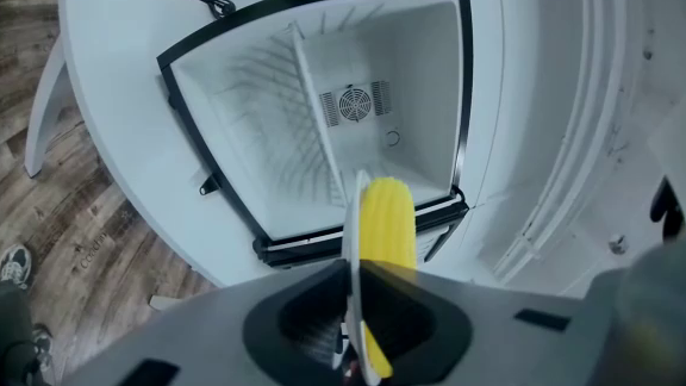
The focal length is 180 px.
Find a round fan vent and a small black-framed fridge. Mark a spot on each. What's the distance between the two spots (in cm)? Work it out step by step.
Round fan vent: pixel (354, 104), depth ≈ 43.9 cm
Small black-framed fridge: pixel (275, 120), depth ≈ 42.7 cm
Offset across the image ≈ 20.5 cm
Depth offset = 43.9 − 42.7 = 1.2 cm
Total distance = √(offset across the image² + depth offset²) = √(20.5² + 1.2²) = 20.5 cm
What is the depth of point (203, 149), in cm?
23.3
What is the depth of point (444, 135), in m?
0.33
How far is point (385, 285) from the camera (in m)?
0.08
